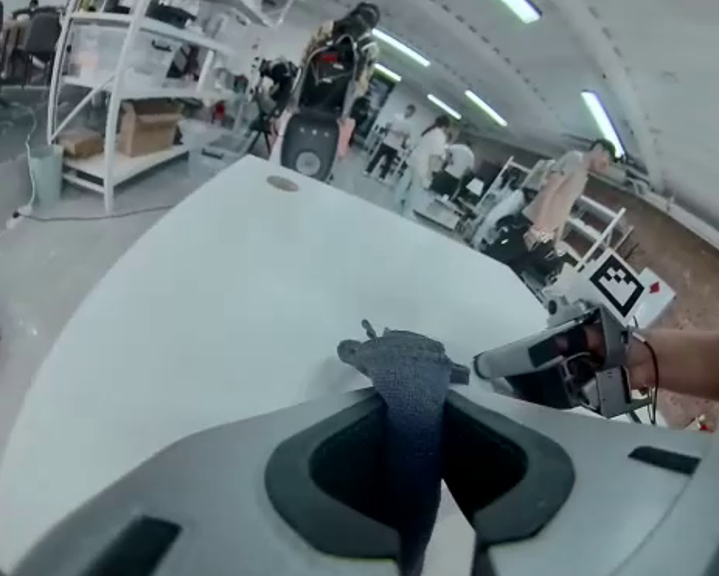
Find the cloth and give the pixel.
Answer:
(409, 416)

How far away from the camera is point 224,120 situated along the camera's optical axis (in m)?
2.705

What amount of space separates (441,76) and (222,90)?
491.8 centimetres

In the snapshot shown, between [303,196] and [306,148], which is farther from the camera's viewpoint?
[306,148]

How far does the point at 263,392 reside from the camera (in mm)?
153

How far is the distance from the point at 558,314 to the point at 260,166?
0.521 meters

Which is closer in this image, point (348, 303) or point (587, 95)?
point (348, 303)

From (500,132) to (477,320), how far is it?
616.2 cm

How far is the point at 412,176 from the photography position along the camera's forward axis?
334.3 centimetres

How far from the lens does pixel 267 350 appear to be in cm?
17.7

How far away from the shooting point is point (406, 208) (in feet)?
11.979

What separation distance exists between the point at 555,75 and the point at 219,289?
4.527m

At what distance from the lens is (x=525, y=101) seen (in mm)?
2968

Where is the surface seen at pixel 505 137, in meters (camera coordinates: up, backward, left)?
(3.583, -4.185, -3.340)

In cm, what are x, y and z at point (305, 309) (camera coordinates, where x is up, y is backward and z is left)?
(-2.0, -22.2, 5.1)

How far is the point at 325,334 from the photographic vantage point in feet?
0.694

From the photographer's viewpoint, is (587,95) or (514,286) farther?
(587,95)

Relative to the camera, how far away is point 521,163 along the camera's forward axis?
4.100m
